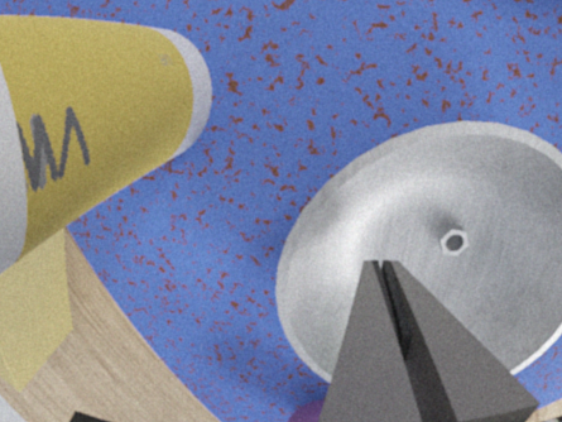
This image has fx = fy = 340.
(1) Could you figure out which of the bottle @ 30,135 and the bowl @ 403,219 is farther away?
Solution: The bowl.
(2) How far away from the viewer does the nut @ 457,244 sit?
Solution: About 10.8 cm.
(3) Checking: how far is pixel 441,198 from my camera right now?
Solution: About 10.5 cm.
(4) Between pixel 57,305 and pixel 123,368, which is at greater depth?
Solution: Pixel 123,368.
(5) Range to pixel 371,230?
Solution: About 11.4 cm.
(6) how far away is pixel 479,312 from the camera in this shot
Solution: About 11.6 cm.
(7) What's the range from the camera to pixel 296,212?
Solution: About 12.1 cm.
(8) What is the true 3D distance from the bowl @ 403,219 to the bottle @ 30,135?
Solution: About 10.7 cm.
